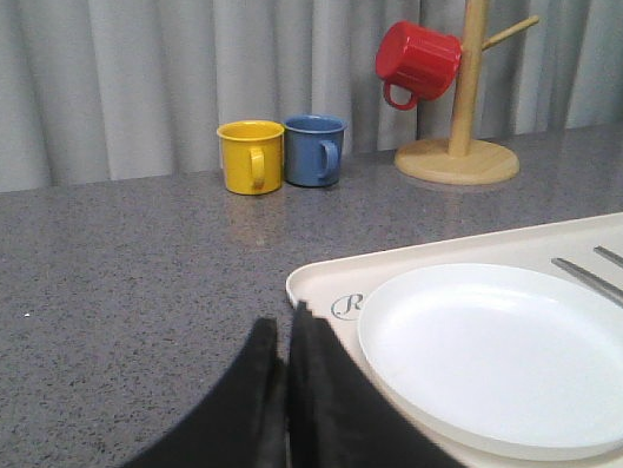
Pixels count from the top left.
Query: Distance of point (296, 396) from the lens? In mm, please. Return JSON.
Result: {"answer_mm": 101}
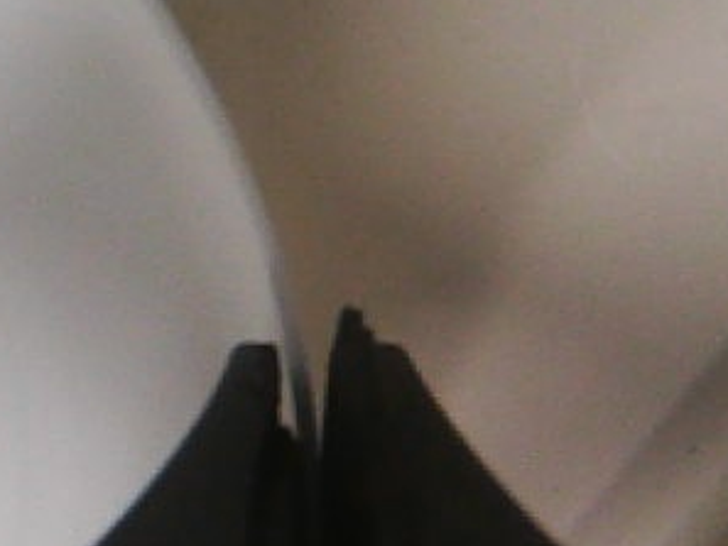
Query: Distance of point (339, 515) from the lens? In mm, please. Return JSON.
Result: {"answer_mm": 109}
